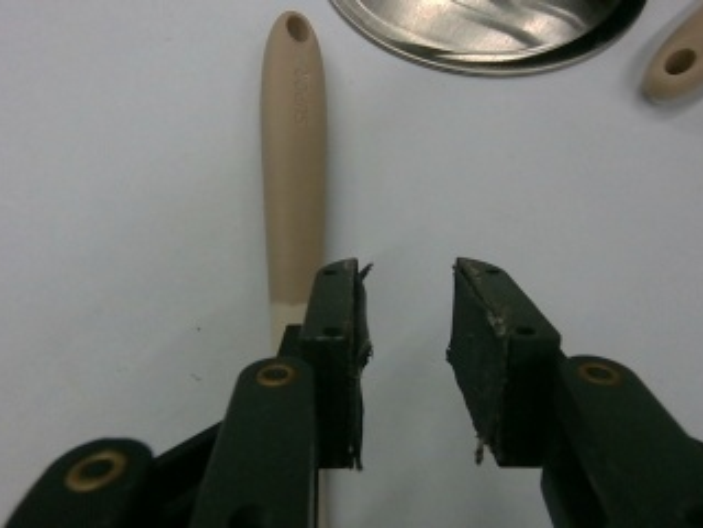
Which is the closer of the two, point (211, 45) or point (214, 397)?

point (214, 397)

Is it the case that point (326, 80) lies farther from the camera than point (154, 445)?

yes

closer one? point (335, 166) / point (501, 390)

point (501, 390)

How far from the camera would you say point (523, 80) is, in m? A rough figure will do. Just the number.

0.18

